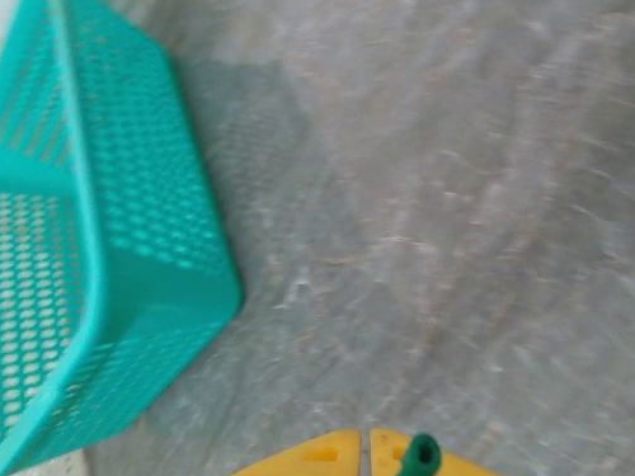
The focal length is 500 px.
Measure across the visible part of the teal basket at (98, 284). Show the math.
Actual span ≈ 32.5 cm
Opposite edges: (99, 1), (99, 439)
Span in the image = 439 - 1 = 438 px
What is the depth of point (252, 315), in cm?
31.3
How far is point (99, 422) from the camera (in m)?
0.34
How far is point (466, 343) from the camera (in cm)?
21.2
